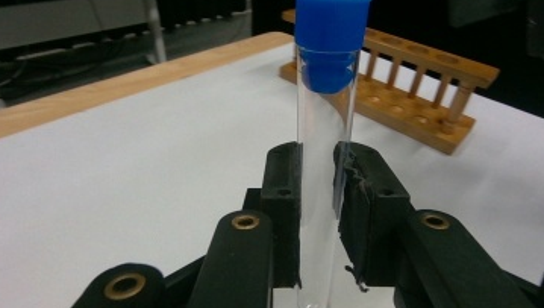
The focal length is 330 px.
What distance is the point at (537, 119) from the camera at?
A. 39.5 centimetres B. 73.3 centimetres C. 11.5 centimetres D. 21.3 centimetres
A. 39.5 centimetres

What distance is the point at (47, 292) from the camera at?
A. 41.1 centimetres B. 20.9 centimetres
B. 20.9 centimetres

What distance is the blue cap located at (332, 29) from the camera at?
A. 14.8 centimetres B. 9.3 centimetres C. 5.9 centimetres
C. 5.9 centimetres

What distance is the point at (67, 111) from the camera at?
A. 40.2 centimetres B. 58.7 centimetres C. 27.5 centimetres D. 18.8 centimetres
A. 40.2 centimetres

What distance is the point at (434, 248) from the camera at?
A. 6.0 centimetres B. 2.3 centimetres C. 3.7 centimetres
A. 6.0 centimetres

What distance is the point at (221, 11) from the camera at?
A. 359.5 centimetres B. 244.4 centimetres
B. 244.4 centimetres

